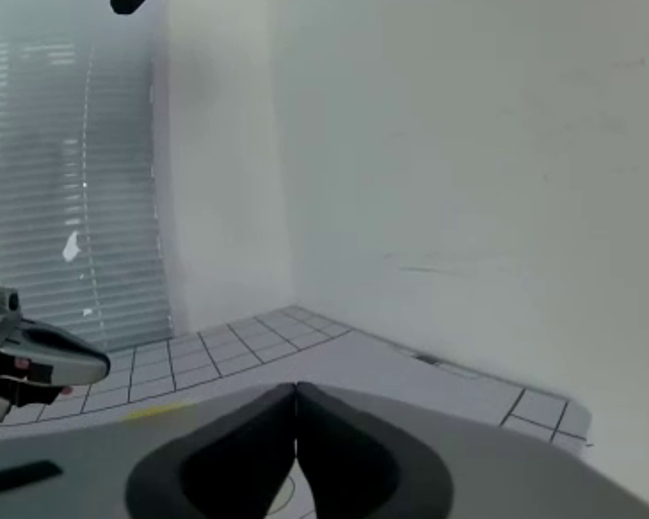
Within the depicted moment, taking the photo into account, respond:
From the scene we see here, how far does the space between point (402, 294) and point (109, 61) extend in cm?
78.3

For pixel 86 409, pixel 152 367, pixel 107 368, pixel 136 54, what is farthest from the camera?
pixel 136 54

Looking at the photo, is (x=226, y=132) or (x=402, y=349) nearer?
(x=402, y=349)

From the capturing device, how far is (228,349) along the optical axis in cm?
45.3

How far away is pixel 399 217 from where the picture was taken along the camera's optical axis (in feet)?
1.277

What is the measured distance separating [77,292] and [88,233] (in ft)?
0.403

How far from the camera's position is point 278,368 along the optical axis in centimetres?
37.9

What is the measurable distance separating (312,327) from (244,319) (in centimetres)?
18.3

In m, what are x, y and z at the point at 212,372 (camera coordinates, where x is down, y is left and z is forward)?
(0.175, 0.170, 0.373)

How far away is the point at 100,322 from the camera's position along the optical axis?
437 millimetres

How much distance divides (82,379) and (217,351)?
277 millimetres

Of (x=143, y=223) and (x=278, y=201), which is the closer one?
(x=143, y=223)

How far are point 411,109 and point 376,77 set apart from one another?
0.093 metres

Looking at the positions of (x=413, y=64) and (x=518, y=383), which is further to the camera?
(x=413, y=64)

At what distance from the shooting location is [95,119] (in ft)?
1.359

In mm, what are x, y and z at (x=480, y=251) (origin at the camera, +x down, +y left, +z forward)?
(-9, -185, 298)

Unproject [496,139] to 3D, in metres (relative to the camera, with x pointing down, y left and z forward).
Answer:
(-0.131, -0.193, 0.261)

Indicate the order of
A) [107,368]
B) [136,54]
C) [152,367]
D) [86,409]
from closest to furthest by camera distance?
[107,368], [86,409], [152,367], [136,54]

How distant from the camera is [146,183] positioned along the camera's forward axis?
0.487 metres

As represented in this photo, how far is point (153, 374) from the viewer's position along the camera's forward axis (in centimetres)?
36.2

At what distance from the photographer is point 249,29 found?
0.591m

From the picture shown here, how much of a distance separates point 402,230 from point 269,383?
287mm

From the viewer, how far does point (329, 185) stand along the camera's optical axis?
0.506 m
